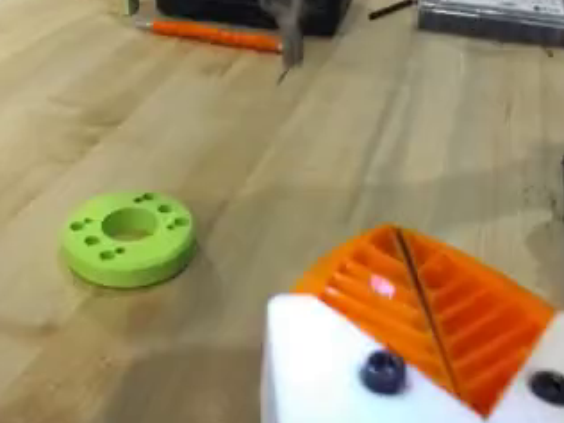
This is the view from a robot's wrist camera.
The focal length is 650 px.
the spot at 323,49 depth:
0.757 m
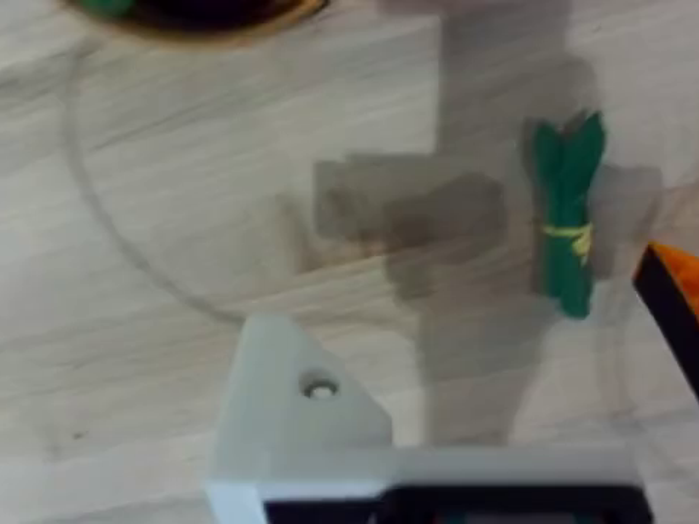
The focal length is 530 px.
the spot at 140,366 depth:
0.329 m
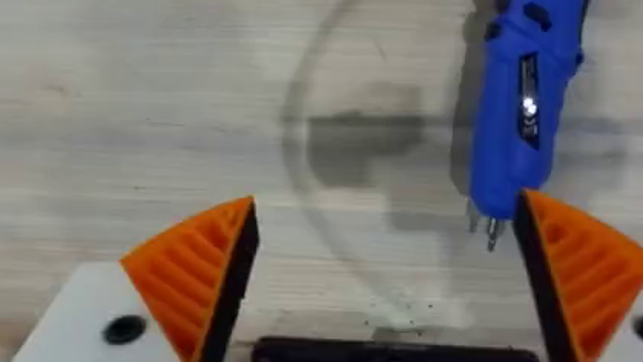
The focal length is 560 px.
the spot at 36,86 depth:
0.370 m
